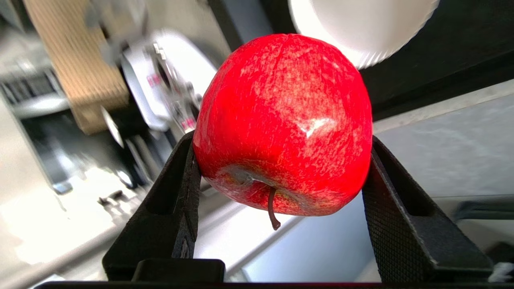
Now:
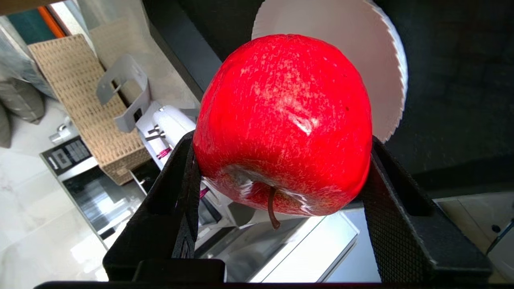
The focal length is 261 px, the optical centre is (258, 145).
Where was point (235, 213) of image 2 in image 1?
hidden
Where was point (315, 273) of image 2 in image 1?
hidden
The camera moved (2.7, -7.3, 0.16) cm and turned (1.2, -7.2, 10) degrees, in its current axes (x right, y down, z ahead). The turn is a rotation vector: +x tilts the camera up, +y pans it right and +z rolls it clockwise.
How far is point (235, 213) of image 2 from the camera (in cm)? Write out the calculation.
In image 1: hidden, so can't triangulate
Depth ≈ 33.3 cm
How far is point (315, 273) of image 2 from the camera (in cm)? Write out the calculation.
In image 1: hidden, so can't triangulate
Depth ≈ 28.4 cm
